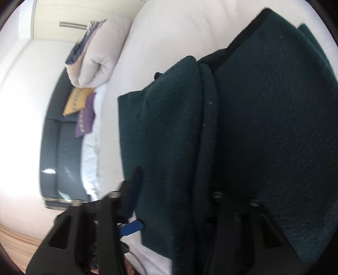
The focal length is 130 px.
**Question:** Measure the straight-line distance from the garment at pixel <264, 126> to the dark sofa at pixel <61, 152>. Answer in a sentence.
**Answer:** The distance from the garment at pixel <264, 126> to the dark sofa at pixel <61, 152> is 2.00 m.

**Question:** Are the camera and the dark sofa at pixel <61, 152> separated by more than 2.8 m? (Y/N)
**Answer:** N.

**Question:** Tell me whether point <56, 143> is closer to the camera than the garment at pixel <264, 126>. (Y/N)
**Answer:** N.

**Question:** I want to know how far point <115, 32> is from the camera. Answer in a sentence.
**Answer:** Relative to the camera, point <115, 32> sits at a depth of 0.80 m.

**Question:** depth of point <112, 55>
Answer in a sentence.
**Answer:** The distance from the camera to point <112, 55> comes out to 0.81 m.

